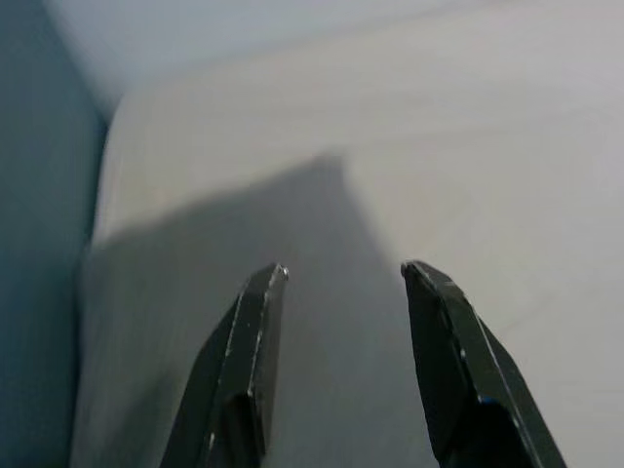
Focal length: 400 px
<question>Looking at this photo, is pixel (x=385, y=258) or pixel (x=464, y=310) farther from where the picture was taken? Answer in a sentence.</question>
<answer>I think pixel (x=385, y=258).</answer>
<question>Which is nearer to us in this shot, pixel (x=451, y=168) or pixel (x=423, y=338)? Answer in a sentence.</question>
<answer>Pixel (x=423, y=338) is closer to the camera.</answer>
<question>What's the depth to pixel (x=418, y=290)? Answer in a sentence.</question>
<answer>The camera is 0.096 m from pixel (x=418, y=290).</answer>
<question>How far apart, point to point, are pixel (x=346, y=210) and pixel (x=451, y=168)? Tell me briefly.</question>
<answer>Roughly 0.129 m.</answer>
